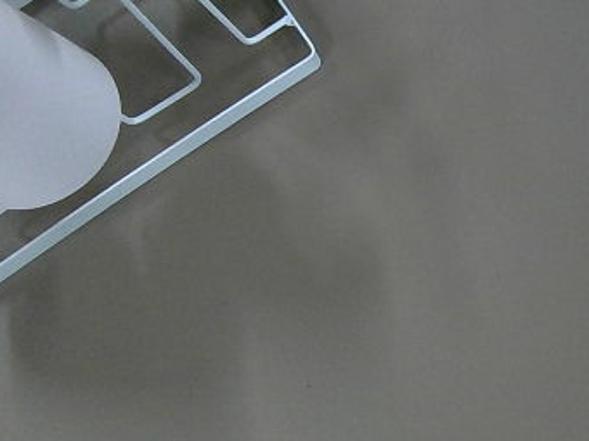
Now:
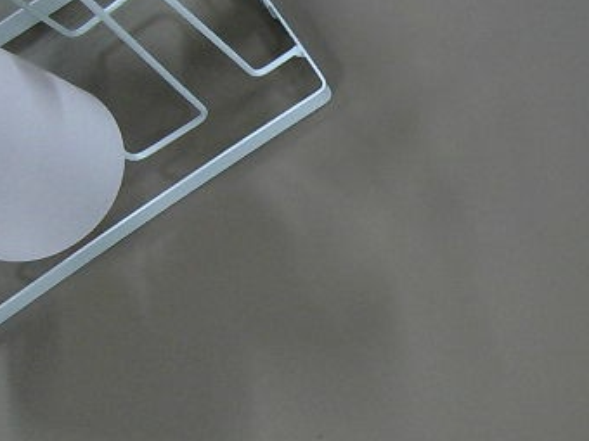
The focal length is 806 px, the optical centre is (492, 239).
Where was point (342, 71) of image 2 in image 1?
[331, 41]
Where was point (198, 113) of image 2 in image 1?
[192, 78]
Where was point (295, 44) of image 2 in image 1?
[285, 13]
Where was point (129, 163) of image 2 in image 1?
[125, 126]
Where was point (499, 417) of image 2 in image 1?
[481, 368]
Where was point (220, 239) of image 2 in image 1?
[213, 200]
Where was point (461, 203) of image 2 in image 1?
[445, 165]
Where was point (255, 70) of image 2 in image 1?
[247, 38]
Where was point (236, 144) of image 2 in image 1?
[229, 108]
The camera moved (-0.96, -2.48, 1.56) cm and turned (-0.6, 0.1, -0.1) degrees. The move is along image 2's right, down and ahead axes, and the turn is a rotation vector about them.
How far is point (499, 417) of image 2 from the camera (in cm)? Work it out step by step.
Match in image 1: (481, 368)
Lens distortion: small
Without the rotation = (481, 368) rotated by (0.6, -0.1, 0.1) degrees = (479, 359)
Disparity in y = 359 − 417 = -58 px
Pixels from centre = 359 − 239 = 120 px
Depth = (focal length × move down − pixels from centre × move ahead) ÷ disparity = (806 × (-2.48) − 120 × 1.56) ÷ (-58) = (-1998.88 − 187.2) ÷ (-58) = -2186.08 ÷ (-58) = 37.7 cm
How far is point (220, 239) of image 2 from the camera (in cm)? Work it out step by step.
Match in image 1: (213, 200)
Lens distortion: small
Without the rotation = (213, 200) rotated by (0.6, -0.1, 0.1) degrees = (211, 191)
Disparity in y = 191 − 239 = -48 px
Pixels from centre = 191 − 239 = -48 px
Depth = (focal length × move down − pixels from centre × move ahead) ÷ disparity = (806 × (-2.48) − (-48) × 1.56) ÷ (-48) = (-1998.88 − (-74.88)) ÷ (-48) = -1924 ÷ (-48) = 40.1 cm
